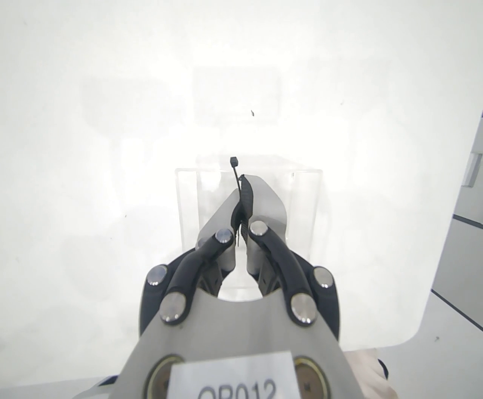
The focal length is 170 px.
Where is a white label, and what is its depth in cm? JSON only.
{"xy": [267, 376], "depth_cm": 4.4}
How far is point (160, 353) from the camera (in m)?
0.05
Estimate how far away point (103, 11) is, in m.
0.11
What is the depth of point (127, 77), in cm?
12.3
